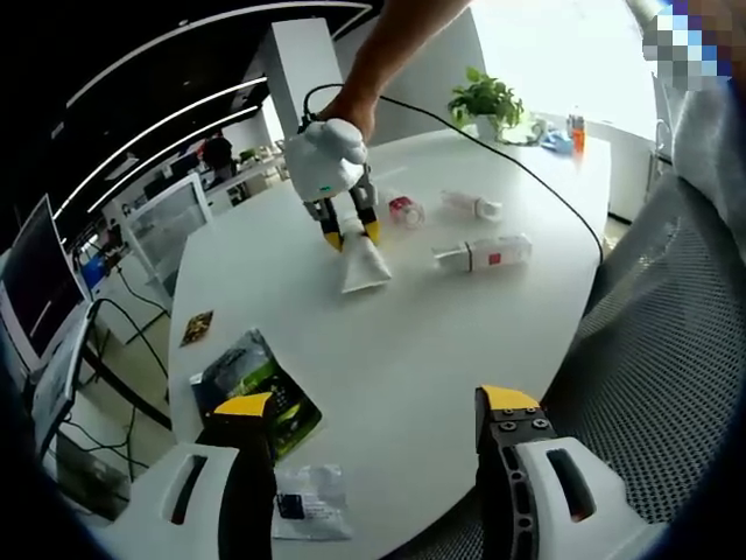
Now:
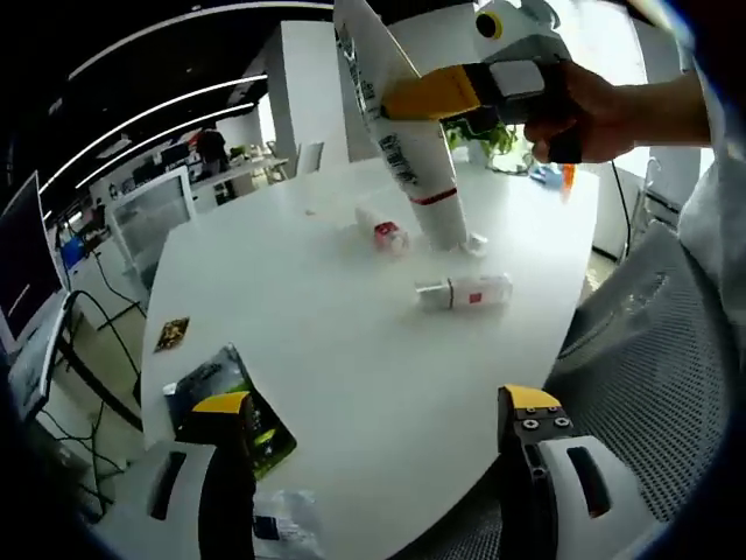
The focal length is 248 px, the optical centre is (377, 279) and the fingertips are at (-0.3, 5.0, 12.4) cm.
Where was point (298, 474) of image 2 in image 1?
[325, 447]
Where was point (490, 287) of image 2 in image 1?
[508, 248]
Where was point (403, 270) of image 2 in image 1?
[420, 239]
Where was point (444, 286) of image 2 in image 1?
[462, 250]
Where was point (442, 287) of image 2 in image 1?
[460, 252]
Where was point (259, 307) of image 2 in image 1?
[281, 291]
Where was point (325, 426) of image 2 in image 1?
[351, 396]
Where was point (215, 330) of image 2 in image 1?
[238, 318]
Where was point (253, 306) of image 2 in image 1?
[275, 291]
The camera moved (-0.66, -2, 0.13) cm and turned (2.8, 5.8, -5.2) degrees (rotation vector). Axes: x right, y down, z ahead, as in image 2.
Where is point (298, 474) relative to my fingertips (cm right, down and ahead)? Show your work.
Same point in image 1: (325, 447)
Lens distortion: too large to triangulate
Estimated depth ≈ 14.0 cm
Right of the camera ≈ -6.1 cm
Down from the camera ≈ 15.0 cm
Offset = (right, down, depth) − fingertips = (-6.1, 15.0, 14.0) − (-0.3, 5.0, 12.4) = (-5.8, 10.0, 1.6) cm
If I closed now, would that point be between the fingertips? no
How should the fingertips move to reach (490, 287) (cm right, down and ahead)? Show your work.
Same point in image 1: (508, 248)
Lens distortion: too large to triangulate
Estimated depth ≈ 26.8 cm
Right of the camera ≈ 13.1 cm
Down from the camera ≈ 0.9 cm
Offset = (right, down, depth) − fingertips = (13.1, 0.9, 26.8) − (-0.3, 5.0, 12.4) = (13.4, -4.1, 14.4) cm
If I closed now, would that point be between the fingertips? no
